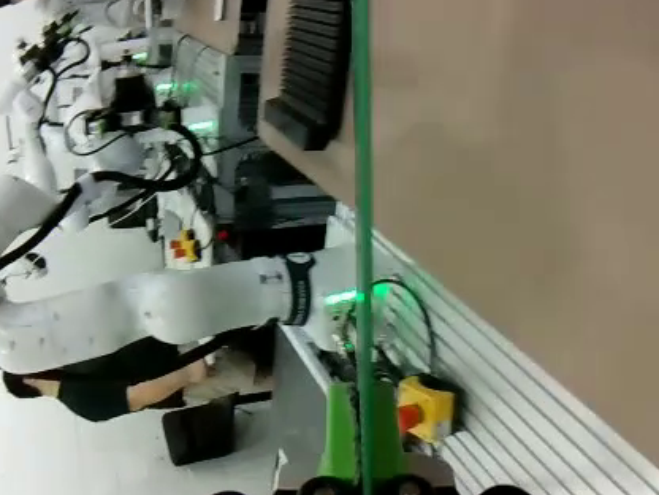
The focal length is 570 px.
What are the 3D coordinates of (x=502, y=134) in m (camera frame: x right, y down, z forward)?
(0.147, -0.097, 0.464)

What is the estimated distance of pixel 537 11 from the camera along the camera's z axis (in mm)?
407

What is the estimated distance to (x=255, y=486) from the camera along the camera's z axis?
300.4cm

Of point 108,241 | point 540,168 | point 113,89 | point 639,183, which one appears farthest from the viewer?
point 108,241

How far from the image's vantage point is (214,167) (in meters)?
2.00

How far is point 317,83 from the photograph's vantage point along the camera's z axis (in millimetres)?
739

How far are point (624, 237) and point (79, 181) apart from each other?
2.936 feet

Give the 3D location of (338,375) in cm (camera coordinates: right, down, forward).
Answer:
(1.7, 25.1, 110.4)

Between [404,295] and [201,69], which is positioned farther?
[201,69]

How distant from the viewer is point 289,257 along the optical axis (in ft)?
3.15

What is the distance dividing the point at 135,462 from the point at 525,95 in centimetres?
322.4

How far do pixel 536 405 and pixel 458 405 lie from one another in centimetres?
16.5

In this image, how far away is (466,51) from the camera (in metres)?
0.49

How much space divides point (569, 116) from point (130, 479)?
318.0cm

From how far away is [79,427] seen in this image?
3.22m

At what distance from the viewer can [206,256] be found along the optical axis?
6.872 ft

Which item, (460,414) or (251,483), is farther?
(251,483)

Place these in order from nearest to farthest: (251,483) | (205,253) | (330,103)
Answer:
(330,103) → (205,253) → (251,483)

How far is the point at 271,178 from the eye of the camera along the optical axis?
220.6 centimetres

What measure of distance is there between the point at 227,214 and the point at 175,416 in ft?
4.73

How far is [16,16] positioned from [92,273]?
2.36 meters

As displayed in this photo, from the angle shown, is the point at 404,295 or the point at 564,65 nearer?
the point at 564,65

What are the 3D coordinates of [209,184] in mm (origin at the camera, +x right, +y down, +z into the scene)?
(-436, -229, 2042)
